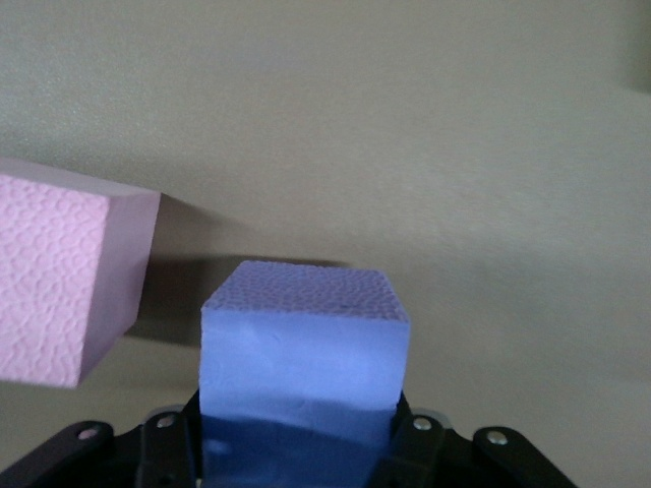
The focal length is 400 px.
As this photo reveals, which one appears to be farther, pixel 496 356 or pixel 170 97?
pixel 496 356

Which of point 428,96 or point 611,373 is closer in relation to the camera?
point 428,96

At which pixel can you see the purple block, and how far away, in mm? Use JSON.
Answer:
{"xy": [302, 351], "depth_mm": 113}

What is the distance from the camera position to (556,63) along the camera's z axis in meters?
0.19

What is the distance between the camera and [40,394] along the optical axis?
0.17 metres

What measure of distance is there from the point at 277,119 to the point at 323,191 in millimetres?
38

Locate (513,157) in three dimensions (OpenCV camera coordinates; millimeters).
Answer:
(91, -45, 194)

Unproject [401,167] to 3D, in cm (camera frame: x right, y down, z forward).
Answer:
(3.4, -3.8, 18.6)

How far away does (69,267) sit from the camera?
113 millimetres

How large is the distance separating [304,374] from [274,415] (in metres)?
0.02

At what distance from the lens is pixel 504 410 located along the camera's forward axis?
208 mm

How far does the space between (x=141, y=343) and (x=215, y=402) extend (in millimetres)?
79

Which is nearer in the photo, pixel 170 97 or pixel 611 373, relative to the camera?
pixel 170 97

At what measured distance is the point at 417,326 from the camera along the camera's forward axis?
0.20 metres

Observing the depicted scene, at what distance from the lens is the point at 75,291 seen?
0.12 metres

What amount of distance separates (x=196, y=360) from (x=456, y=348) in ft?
0.42

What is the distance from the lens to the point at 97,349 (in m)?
0.13

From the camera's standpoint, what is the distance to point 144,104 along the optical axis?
166mm
